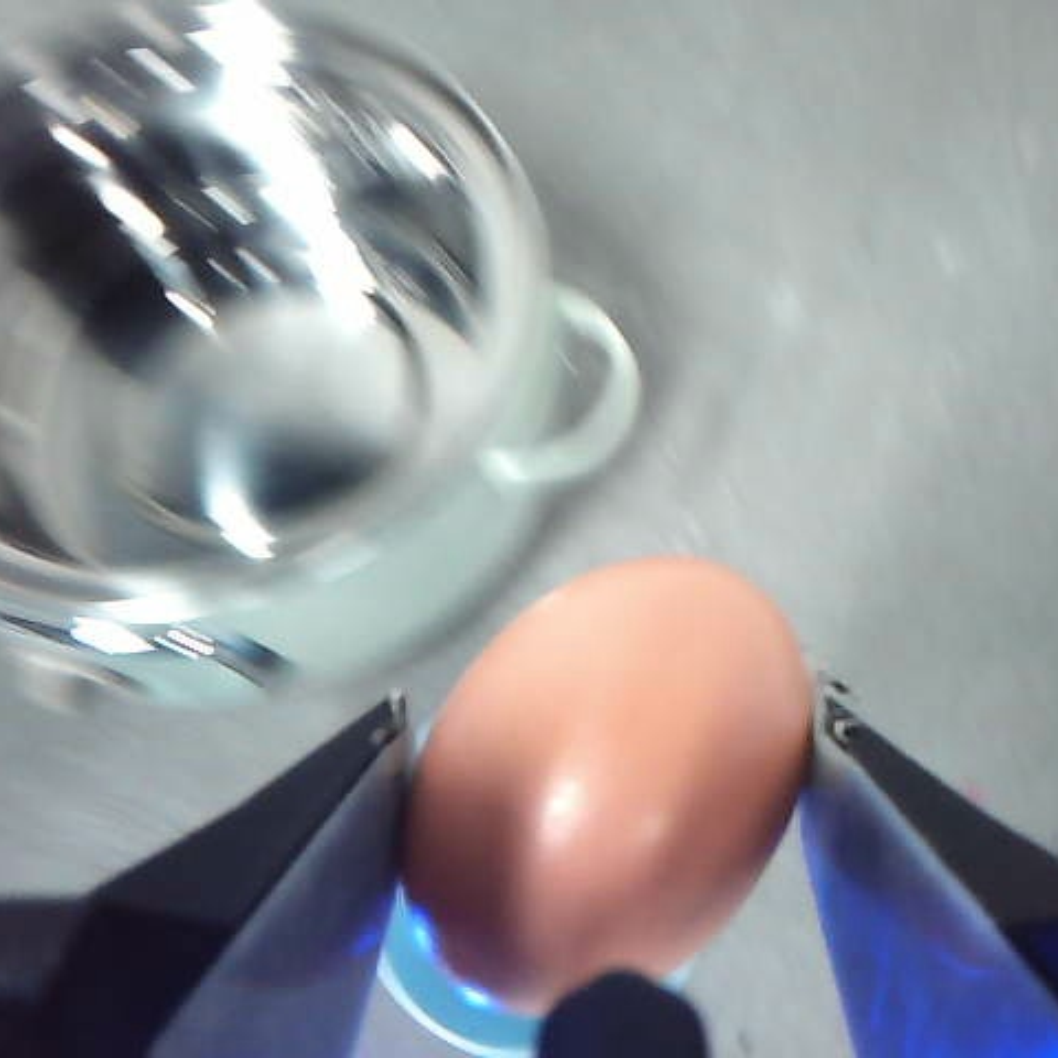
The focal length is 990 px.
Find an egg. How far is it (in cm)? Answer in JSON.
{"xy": [616, 761], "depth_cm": 10.3}
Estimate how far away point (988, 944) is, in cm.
7.9
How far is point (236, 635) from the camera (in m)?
0.313
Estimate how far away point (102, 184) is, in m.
0.391
